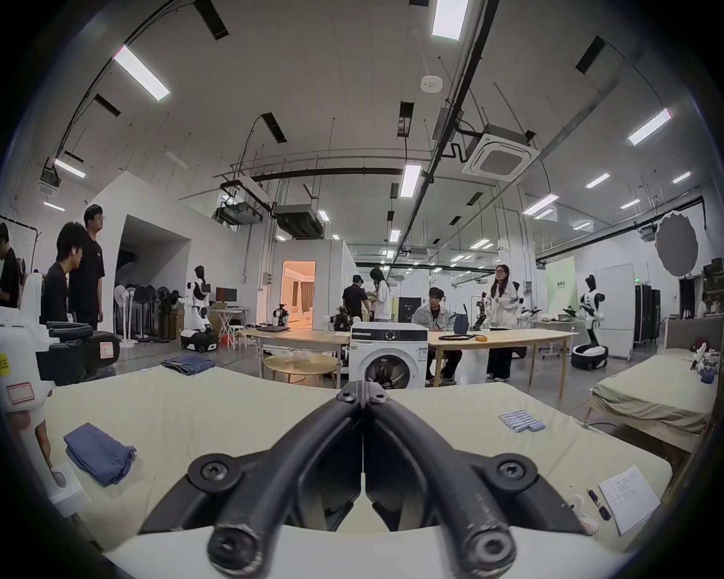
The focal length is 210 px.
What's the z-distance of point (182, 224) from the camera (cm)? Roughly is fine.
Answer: about 365 cm
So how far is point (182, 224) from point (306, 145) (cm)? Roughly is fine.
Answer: about 384 cm
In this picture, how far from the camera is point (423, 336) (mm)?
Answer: about 1543 mm
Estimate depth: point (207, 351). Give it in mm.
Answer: about 3142 mm
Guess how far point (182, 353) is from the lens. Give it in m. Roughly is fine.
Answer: about 2.69 m
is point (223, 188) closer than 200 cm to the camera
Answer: no
